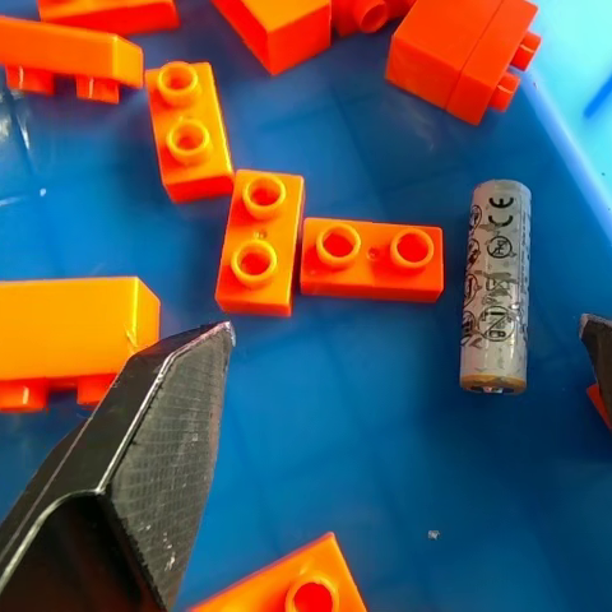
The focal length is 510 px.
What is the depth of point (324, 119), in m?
0.143
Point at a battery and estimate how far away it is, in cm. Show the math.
Location: (495, 296)
Opposite edges: (493, 391), (499, 180)
Span in the image = √((499 - 493)² + (391 - 180)²) = 211 px
Physical span ≈ 5.3 cm
Depth = focal length · physical span / span in the image = 510 · 5.3 / 211 = 12.8 cm
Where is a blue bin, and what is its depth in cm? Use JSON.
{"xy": [334, 408], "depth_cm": 11.9}
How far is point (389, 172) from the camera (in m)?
0.138
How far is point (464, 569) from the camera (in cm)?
10.9
